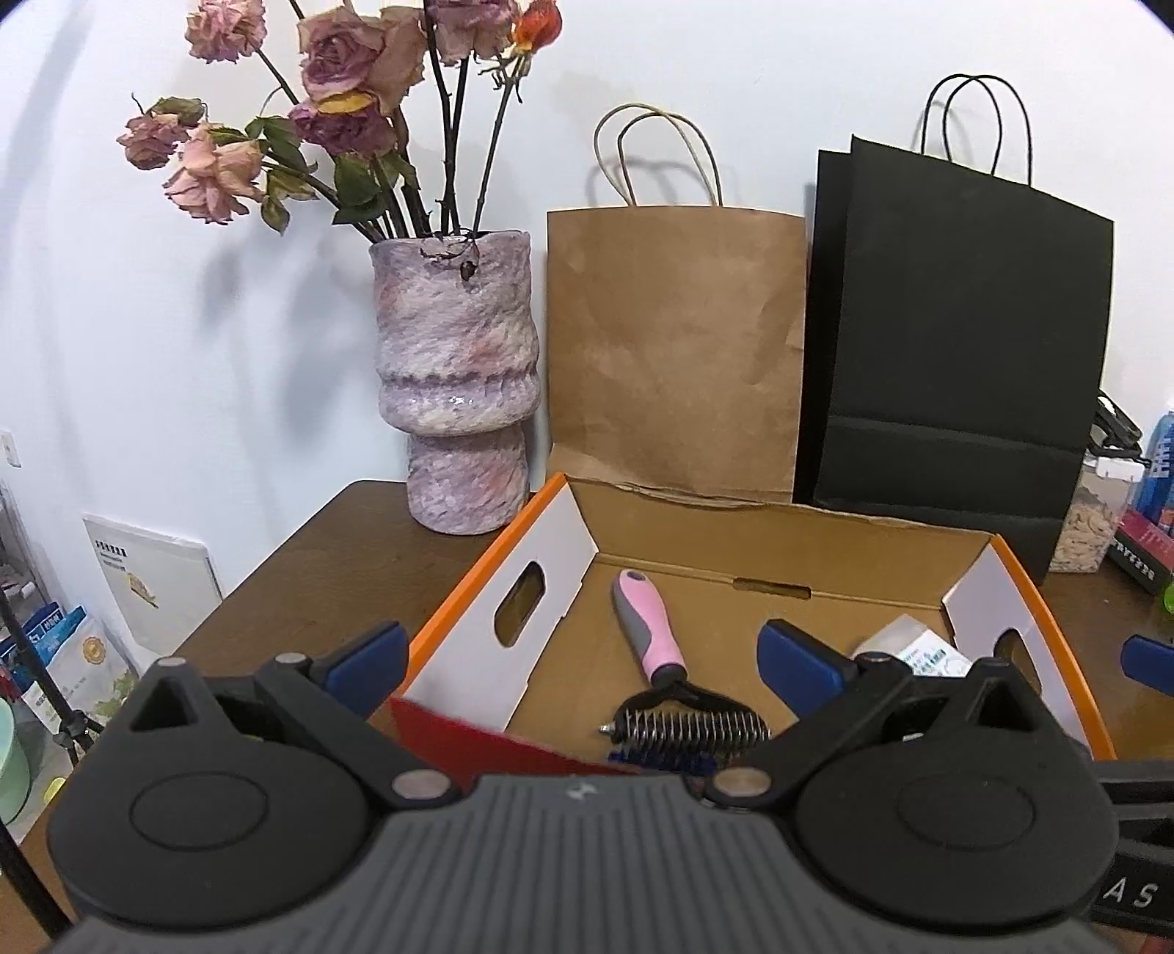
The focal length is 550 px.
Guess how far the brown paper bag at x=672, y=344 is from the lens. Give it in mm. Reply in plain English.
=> Along the camera's viewing axis, the brown paper bag at x=672, y=344 is 390 mm out.
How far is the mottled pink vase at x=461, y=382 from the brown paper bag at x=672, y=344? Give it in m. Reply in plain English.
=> Going straight from the mottled pink vase at x=461, y=382 to the brown paper bag at x=672, y=344 covers 0.155 m.
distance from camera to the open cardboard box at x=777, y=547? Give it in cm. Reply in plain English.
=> The open cardboard box at x=777, y=547 lies at roughly 36.0 cm from the camera.
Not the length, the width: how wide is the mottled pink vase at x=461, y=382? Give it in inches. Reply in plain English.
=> A gripper closing on the mottled pink vase at x=461, y=382 needs an opening of about 4.7 in.
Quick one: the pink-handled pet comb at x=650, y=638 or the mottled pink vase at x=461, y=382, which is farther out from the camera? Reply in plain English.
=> Of the mottled pink vase at x=461, y=382 and the pink-handled pet comb at x=650, y=638, the one sitting further away is the mottled pink vase.
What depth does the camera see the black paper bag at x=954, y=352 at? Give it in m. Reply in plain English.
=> The black paper bag at x=954, y=352 appears at a camera distance of 0.310 m.
